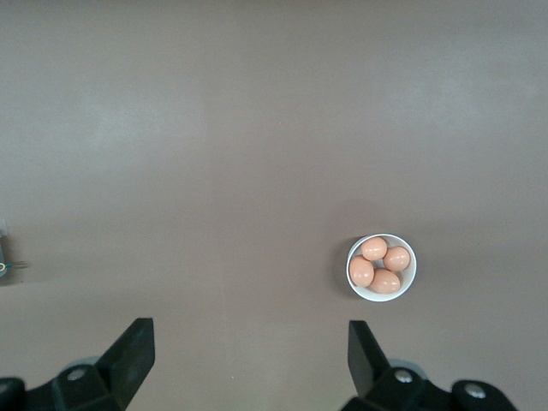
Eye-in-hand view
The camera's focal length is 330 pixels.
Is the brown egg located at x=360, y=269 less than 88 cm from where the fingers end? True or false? True.
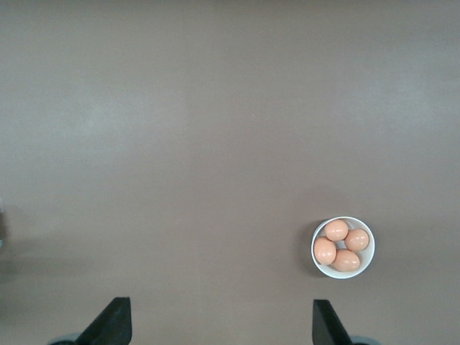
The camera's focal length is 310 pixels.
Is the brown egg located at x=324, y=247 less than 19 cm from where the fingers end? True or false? False.
